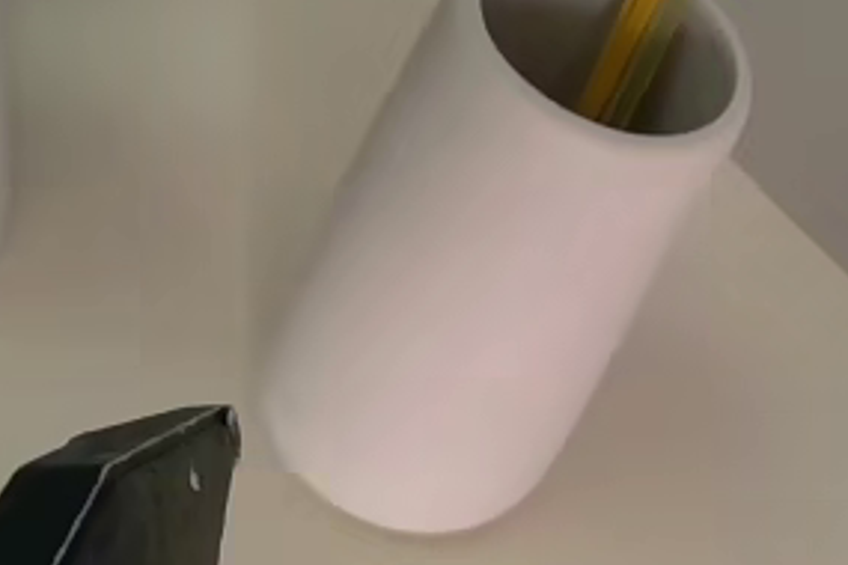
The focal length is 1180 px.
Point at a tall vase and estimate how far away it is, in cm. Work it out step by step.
Pixel: (498, 239)
Endpoints: (358, 160), (634, 306)
Size in the image = sqrt((634 - 358)^2 + (306 - 160)^2) = 312 px
True size ≈ 6.1 cm
Depth = focal length * true size / size in the image = 1180 * 6.1 / 312 = 23.1 cm
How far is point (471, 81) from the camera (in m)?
0.195
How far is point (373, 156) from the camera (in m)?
0.228
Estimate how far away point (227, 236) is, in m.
0.322
